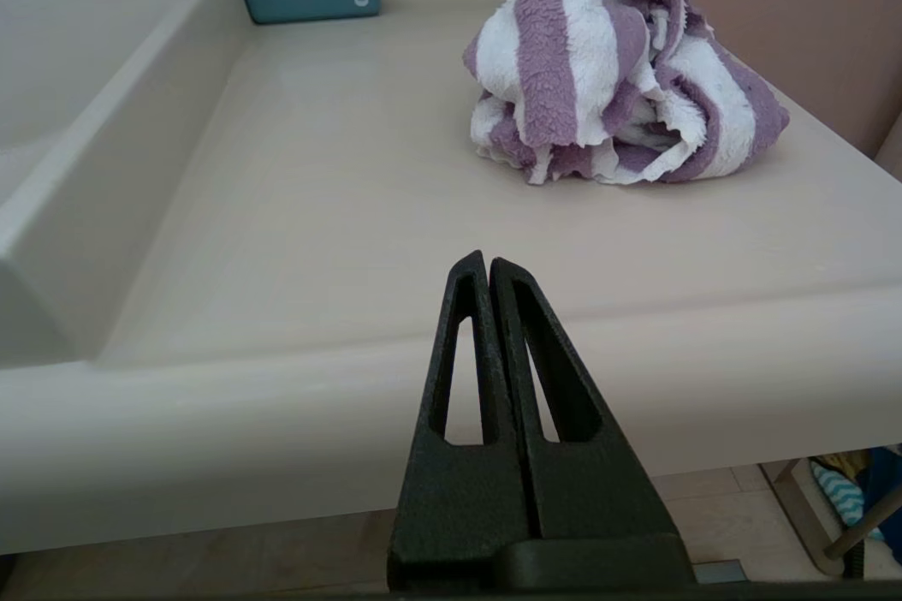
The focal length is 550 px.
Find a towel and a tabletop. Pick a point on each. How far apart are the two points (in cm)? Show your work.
Towel: at (613, 88), depth ~ 24.1 cm
Tabletop: at (330, 198), depth ~ 27.1 cm
Difference across the image ~ 13.8 cm
Depth difference = 27.1 - 24.1 = 3.0 cm
Distance = sqrt(difference across the image**2 + depth difference**2) = sqrt(13.8**2 + 3.0**2) = 14.1 cm
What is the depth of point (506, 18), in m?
0.247
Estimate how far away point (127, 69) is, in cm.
26.6
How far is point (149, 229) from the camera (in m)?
0.252
